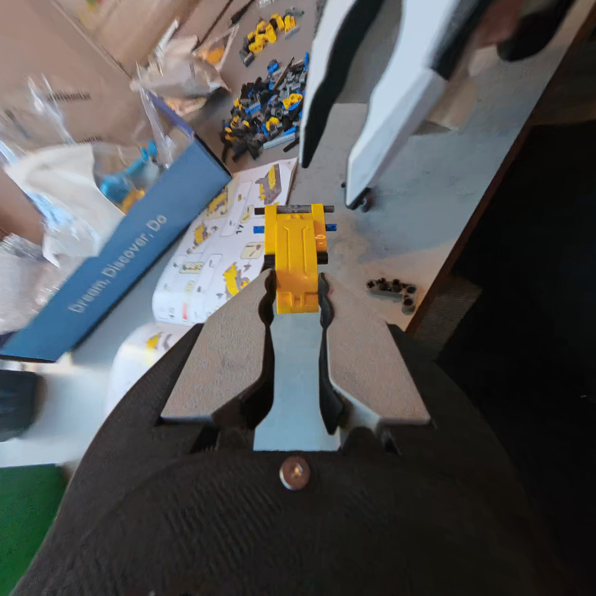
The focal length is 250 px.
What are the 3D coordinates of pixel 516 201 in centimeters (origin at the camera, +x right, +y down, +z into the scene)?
(21.0, -9.3, 24.0)

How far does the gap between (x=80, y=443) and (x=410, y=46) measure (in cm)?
39.3

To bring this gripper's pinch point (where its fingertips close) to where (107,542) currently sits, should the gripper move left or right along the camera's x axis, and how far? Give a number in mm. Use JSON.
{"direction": "left", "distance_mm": 31}

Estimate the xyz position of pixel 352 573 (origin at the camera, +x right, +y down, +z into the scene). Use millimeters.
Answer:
(8, 42, 38)

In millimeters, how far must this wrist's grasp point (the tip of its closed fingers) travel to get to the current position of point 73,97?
461

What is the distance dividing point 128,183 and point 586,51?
1432 mm

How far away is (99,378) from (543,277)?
1.471ft

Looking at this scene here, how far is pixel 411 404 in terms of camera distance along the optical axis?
0.218 ft

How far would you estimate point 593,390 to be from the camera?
0.623 feet

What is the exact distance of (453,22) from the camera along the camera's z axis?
86 mm

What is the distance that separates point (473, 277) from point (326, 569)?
0.32 metres

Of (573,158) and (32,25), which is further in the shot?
(32,25)

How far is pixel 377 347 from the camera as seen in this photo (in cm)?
8.4

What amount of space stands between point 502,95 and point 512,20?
0.232 ft

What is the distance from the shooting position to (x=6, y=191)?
1.239 ft

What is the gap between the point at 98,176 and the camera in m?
0.23

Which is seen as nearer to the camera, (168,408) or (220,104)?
(168,408)

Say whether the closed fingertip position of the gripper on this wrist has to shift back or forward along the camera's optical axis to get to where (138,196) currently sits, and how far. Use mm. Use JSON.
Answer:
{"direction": "forward", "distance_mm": 153}

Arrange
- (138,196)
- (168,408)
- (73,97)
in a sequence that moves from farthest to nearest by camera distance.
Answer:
(73,97)
(138,196)
(168,408)

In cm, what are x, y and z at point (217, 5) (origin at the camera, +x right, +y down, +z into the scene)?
(-17.0, -61.7, 52.7)

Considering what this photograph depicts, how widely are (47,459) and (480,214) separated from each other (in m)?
0.47

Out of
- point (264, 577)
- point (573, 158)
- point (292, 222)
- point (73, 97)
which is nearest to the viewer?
point (264, 577)

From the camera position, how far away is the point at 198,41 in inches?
19.84

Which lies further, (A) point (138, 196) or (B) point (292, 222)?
(A) point (138, 196)

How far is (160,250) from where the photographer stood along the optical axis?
0.29m

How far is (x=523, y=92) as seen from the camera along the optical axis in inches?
6.67

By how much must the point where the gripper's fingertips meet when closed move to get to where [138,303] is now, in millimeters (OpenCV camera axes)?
(-184, 21, 136)
